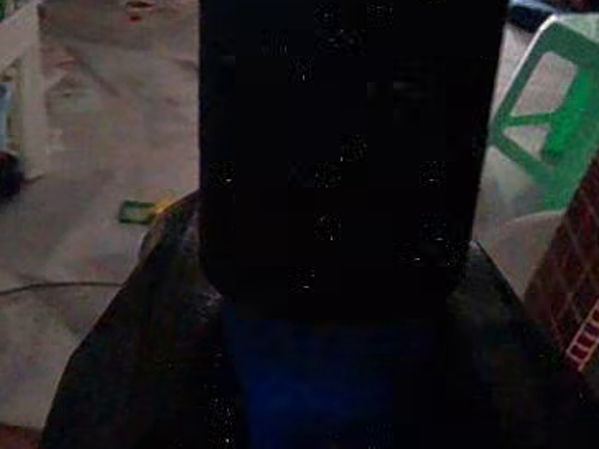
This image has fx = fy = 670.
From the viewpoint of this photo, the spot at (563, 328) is 814 millimetres away.
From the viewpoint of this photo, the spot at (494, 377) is 63 millimetres away.
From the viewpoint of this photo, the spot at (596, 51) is 1348 millimetres away.
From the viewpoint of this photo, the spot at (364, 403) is 66 millimetres away.
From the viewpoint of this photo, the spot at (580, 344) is 788 millimetres away.
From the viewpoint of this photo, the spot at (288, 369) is 64 millimetres away.
